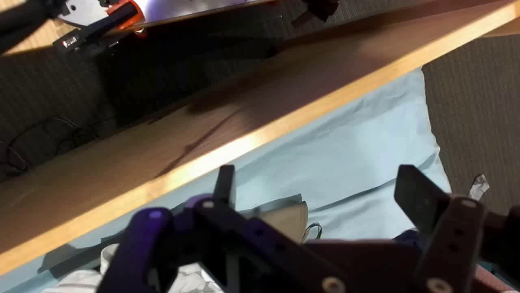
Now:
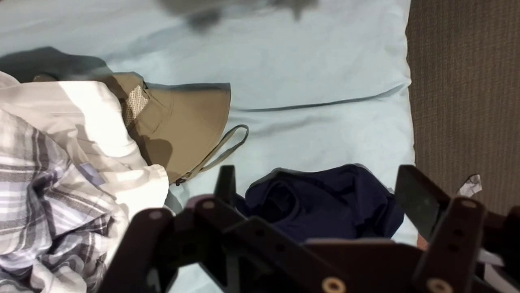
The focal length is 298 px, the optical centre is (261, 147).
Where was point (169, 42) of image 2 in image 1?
[249, 175]
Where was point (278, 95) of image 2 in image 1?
[341, 191]
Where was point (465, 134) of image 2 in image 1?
[462, 141]
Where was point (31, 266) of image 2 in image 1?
out of view
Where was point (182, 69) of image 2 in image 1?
[261, 192]
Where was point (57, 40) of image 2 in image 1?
[161, 198]
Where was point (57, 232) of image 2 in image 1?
out of view
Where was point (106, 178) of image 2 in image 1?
out of view
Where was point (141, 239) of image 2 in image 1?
on the gripper
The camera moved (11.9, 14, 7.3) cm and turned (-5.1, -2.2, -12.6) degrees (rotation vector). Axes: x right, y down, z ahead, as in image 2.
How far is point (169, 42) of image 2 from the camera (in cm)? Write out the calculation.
Same point in image 1: (249, 175)
Lens distortion: small
With the camera's turn undone = (249, 175) rotated by (5.1, 2.2, 12.6) degrees = (257, 147)
Shift in y = 147 - 42 = 105 px
Pixels from centre = 147 - 147 = 0 px
Depth = (focal length · move down - pixels from centre · move ahead) / shift = (298 · 14 - 0 · 7.3) / 105 = (4172 - 0) / 105 = 4172 / 105 = 39.7 cm
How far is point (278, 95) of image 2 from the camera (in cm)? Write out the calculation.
Same point in image 1: (341, 191)
Lens distortion: small
With the camera's turn undone = (341, 191) rotated by (5.1, 2.2, 12.6) degrees = (344, 182)
Shift in y = 182 - 95 = 87 px
Pixels from centre = 182 - 147 = 35 px
Depth = (focal length · move down - pixels from centre · move ahead) / shift = (298 · 14 - 35 · 7.3) / 87 = (4172 - 255.5) / 87 = 3916.5 / 87 = 45.0 cm
